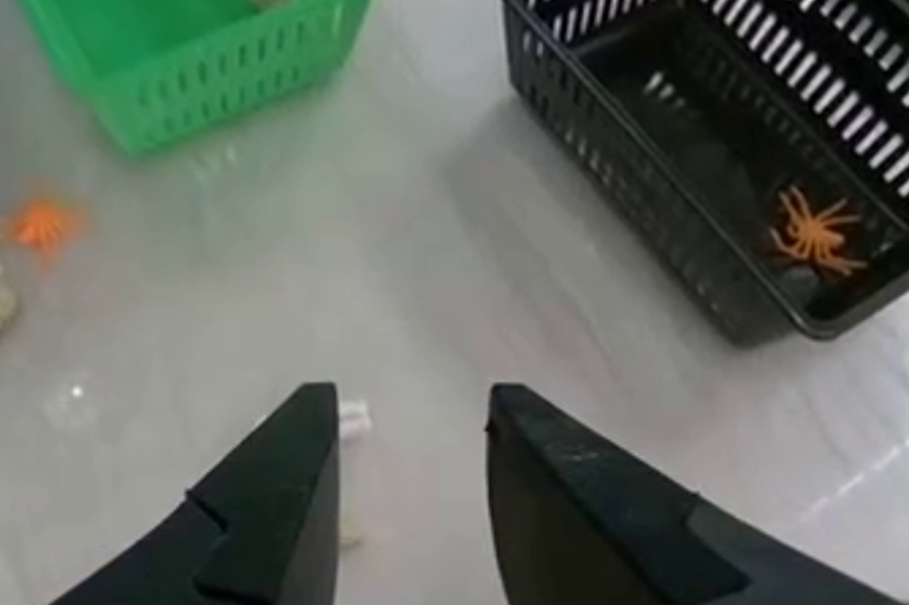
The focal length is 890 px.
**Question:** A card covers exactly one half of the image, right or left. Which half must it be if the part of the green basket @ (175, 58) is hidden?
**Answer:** left

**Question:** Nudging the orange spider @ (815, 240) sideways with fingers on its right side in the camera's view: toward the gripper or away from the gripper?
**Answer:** toward the gripper

